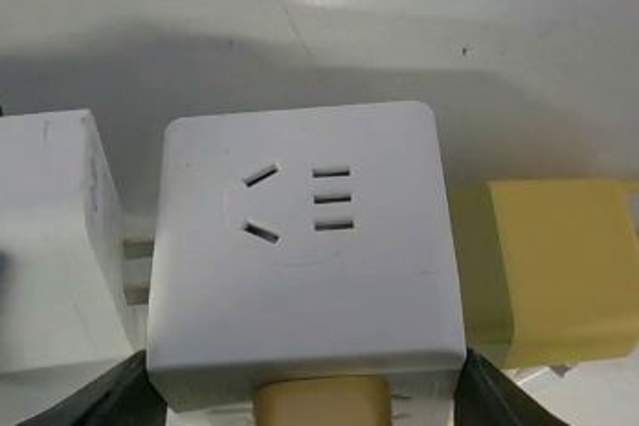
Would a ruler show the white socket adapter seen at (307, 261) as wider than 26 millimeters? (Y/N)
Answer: Y
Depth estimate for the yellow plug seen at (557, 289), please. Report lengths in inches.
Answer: 6.2 inches
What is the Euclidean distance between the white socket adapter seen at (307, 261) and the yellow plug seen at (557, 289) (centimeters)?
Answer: 5.8 centimeters
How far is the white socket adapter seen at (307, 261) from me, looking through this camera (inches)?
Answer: 5.4 inches
